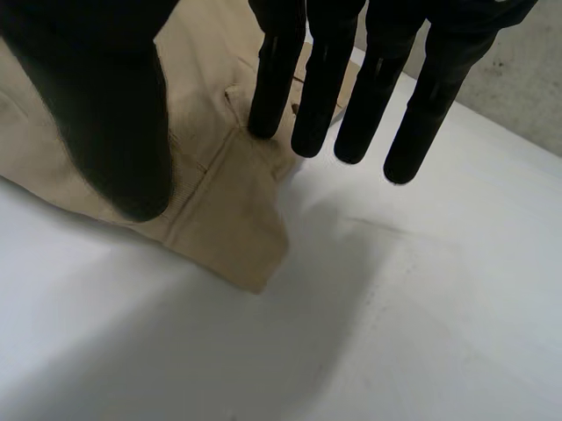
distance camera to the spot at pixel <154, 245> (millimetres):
139
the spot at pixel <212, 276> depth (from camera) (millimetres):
136
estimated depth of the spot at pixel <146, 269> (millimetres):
130
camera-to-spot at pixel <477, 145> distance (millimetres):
413
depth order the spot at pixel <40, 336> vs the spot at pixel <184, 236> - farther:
spot at pixel <184, 236>
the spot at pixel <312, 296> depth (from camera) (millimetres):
145
